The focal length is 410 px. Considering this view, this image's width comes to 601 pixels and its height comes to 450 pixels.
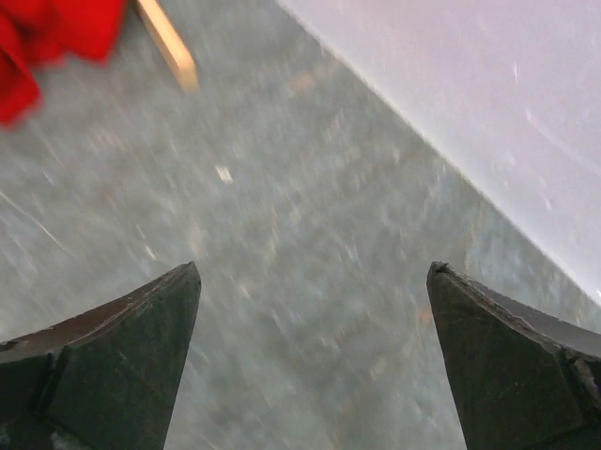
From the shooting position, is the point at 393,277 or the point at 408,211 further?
the point at 408,211

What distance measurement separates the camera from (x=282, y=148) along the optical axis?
11.50 inches

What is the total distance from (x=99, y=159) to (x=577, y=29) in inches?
12.05

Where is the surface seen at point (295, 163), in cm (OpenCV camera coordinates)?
(-0.3, -4.3, 28.5)

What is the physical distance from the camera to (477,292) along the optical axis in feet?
0.35

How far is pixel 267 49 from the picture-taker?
0.35 meters

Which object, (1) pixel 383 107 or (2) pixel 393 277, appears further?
(1) pixel 383 107

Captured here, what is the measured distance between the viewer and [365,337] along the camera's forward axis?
0.736 ft

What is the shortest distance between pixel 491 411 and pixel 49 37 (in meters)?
0.36

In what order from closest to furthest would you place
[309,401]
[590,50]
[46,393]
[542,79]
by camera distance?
1. [46,393]
2. [309,401]
3. [590,50]
4. [542,79]

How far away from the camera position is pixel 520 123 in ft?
0.93

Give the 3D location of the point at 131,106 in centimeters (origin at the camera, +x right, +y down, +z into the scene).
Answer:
(-12.3, -8.7, 30.1)

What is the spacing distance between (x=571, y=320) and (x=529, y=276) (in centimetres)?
3.5

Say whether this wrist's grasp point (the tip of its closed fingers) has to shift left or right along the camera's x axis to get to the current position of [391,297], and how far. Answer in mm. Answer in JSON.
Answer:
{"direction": "right", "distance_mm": 49}

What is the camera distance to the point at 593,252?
0.875ft

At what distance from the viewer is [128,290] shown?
0.747 ft

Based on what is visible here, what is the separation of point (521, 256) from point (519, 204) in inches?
2.14

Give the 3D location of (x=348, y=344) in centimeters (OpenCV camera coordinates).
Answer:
(2.7, 6.6, 22.1)

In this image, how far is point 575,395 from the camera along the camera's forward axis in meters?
0.06

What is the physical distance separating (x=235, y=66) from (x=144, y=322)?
0.28 metres

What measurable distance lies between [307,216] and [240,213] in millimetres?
43

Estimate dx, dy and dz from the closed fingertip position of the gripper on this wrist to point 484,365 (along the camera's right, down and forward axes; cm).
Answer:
(4.1, 1.8, -5.0)

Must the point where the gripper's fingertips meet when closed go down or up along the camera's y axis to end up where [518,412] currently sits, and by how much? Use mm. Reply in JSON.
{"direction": "down", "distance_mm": 22}

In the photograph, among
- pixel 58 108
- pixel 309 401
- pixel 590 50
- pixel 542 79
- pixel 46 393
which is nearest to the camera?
pixel 46 393

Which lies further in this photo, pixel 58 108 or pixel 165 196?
pixel 58 108

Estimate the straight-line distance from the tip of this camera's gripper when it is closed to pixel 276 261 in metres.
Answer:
0.10

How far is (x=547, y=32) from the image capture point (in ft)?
0.80
